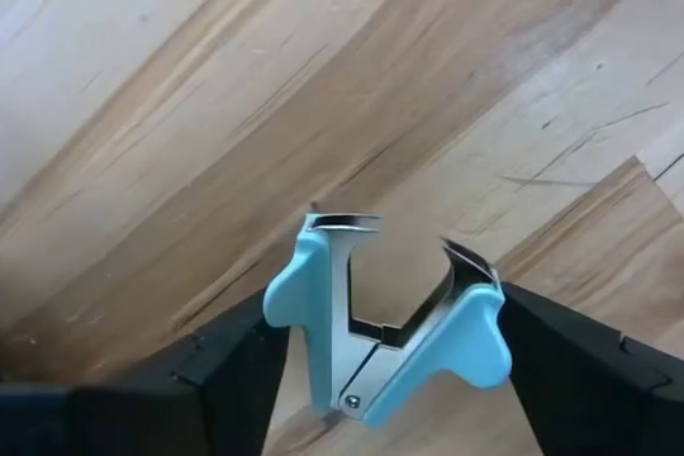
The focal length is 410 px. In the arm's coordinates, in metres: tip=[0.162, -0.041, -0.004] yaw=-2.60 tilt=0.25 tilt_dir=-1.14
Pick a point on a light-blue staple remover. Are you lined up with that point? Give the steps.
Light-blue staple remover: pixel (373, 361)
Spot straight below the gripper: (390, 302)
Error right in the picture ≈ -0.006 m
Error up in the picture ≈ -0.007 m
Picture right, in the arm's axes = (cos(yaw), sin(yaw)) = (cos(-2.60), sin(-2.60)) = (-0.857, -0.516)
Picture up, in the arm's axes = (-sin(yaw), cos(yaw)) = (0.516, -0.857)
Move = error right × picture right + error up × picture up = -0.006 × (-0.857, -0.516) + (-0.007) × (0.516, -0.857) = (0.002, 0.009) m
Goal = tip + move = (0.162, -0.041) + (0.002, 0.009) = (0.164, -0.032) m
Distance to move = √(0.002² + 0.009²) = 0.009 m
Lined up (within 0.02 m)? 0.009 < 0.02, so yes
